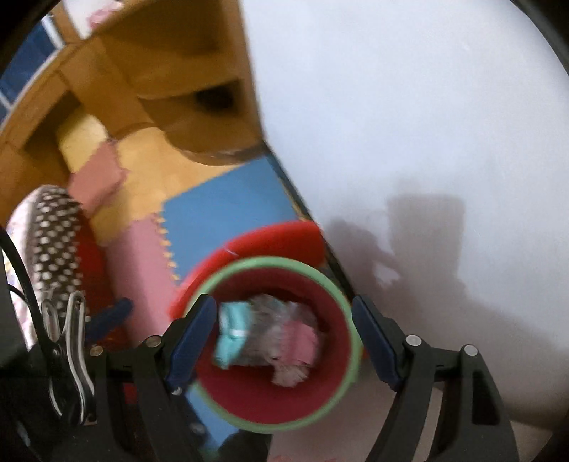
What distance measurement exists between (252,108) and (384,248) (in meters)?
0.581

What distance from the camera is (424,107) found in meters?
0.133

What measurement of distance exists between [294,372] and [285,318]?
9.8 cm

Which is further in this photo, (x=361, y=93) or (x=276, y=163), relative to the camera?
(x=276, y=163)

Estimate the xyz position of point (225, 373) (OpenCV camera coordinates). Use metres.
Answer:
(-0.101, 0.226, 0.309)

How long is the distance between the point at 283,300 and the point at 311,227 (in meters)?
0.151

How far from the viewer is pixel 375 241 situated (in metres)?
0.353

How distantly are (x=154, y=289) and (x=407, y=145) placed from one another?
907 mm

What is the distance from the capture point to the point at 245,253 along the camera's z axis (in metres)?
0.293

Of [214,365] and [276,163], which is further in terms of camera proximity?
[276,163]

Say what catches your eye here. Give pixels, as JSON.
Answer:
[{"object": "polka-dot cloth", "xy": [53, 231]}]

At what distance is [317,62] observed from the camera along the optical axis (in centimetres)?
22.8

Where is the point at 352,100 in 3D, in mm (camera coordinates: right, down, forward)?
(81, -167, 220)

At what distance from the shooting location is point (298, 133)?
447 millimetres

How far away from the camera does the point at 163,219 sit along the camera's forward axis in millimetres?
831

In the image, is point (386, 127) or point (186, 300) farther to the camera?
point (186, 300)

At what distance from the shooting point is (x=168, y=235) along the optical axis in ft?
2.649

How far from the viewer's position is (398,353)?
65 millimetres
